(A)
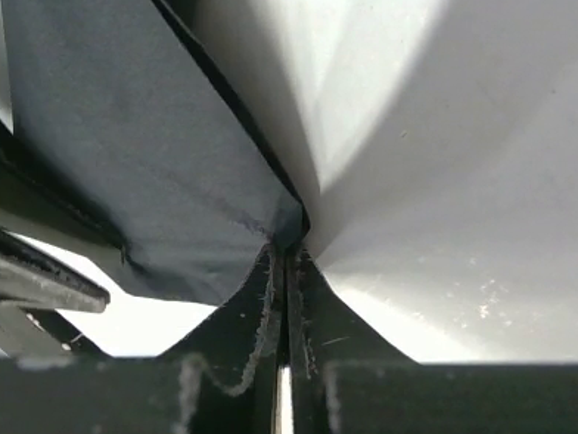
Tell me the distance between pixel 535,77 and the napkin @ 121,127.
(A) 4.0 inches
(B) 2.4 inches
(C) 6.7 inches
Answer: A
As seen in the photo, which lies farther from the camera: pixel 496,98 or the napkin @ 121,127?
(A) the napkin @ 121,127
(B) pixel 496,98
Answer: A
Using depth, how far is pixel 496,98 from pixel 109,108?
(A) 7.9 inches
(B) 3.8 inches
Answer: B
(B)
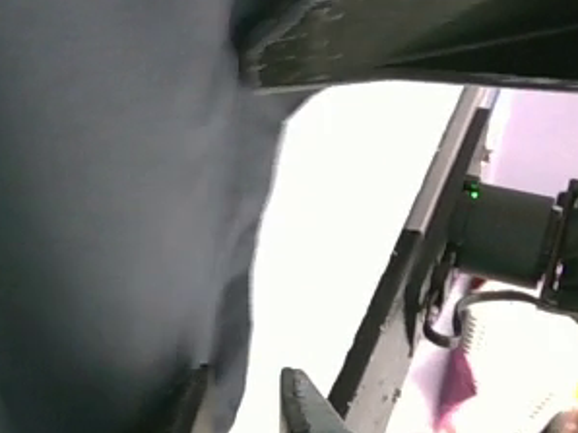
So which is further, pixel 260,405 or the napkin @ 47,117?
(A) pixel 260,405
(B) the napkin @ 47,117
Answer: A
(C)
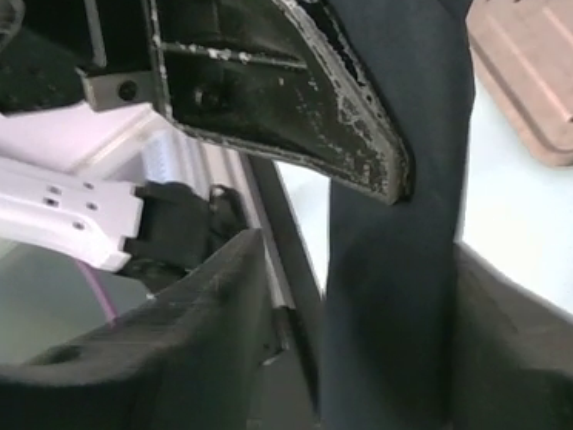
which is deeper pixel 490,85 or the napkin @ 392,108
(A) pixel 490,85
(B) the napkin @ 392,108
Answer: A
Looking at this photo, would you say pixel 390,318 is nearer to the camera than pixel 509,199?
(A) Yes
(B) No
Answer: A
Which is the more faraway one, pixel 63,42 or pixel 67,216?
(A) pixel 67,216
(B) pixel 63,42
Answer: A
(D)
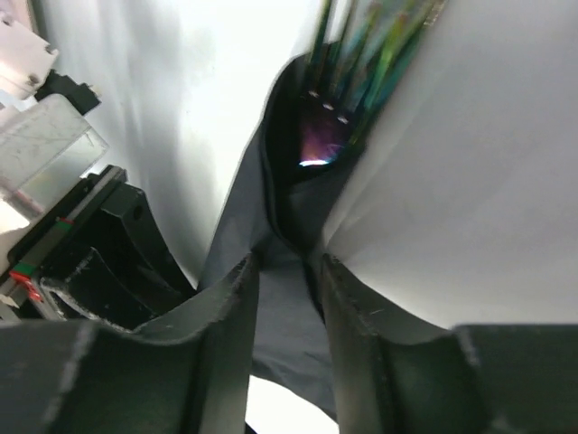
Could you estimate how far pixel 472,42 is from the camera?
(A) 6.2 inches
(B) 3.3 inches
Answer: B
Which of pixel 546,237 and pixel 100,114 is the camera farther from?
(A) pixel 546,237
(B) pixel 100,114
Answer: B
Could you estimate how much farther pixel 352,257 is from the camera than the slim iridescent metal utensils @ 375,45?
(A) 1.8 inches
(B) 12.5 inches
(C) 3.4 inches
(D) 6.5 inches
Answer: A
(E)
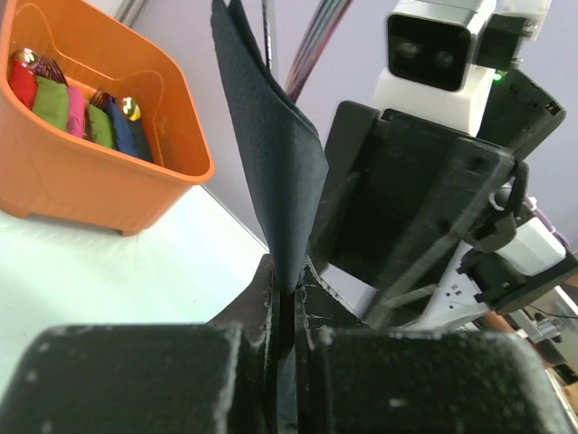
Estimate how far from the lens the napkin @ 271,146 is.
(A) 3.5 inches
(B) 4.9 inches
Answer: A
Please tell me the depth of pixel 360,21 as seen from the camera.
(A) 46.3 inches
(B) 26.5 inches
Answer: B
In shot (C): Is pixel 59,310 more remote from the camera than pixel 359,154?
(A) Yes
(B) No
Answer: A
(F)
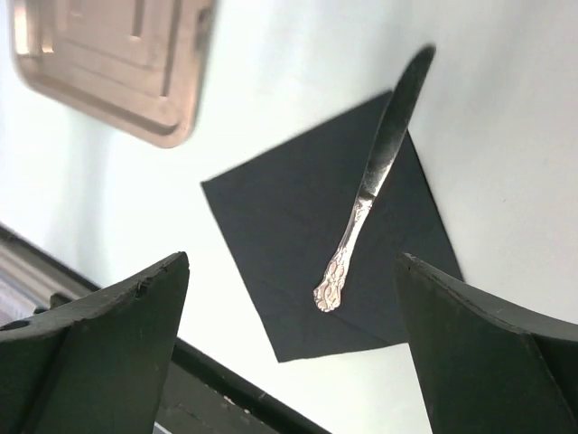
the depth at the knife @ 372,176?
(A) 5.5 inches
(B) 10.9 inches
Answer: B
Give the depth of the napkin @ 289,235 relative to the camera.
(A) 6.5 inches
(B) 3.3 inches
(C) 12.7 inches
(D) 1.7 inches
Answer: C
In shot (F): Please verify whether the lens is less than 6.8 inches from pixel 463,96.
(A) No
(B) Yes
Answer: A
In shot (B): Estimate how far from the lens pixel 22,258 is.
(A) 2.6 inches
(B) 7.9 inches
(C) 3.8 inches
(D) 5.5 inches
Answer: C
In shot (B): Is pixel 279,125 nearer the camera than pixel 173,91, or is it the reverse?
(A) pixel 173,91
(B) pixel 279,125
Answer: A
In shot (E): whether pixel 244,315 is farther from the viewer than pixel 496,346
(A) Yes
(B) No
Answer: A
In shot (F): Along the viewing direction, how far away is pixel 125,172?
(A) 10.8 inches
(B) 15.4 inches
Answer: B
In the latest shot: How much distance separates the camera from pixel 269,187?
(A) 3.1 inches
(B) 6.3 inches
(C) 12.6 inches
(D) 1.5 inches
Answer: C
